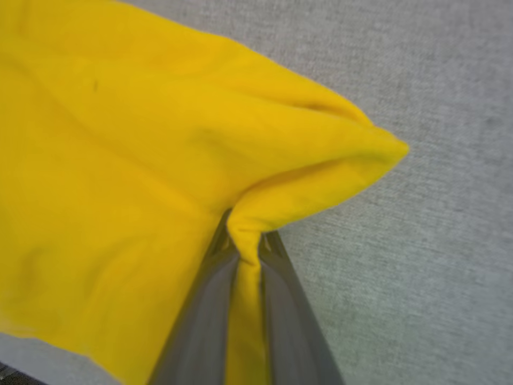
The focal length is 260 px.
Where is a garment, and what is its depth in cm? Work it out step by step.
Pixel: (96, 123)
Edges: (47, 342), (171, 21)
Size in pixels = √((171 - 47)² + (342 - 21)²) = 344 px
Real size ≈ 15.2 cm
Distance = focal length × real size / size in pixels = 260 × 15.2 / 344 = 11.5 cm
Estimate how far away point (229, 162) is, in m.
0.095
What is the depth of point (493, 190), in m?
0.088
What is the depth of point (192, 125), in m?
0.093
